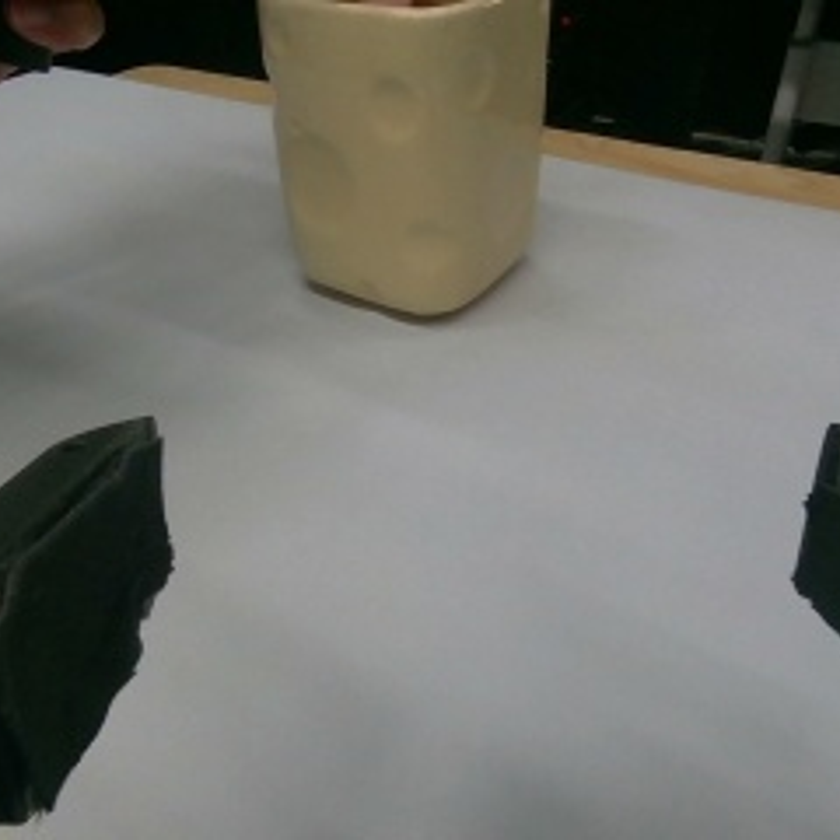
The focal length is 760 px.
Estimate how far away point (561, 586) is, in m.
0.197
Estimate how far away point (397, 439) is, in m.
0.244
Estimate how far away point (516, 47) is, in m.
0.253
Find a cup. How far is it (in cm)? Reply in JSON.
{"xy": [407, 148], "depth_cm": 24.6}
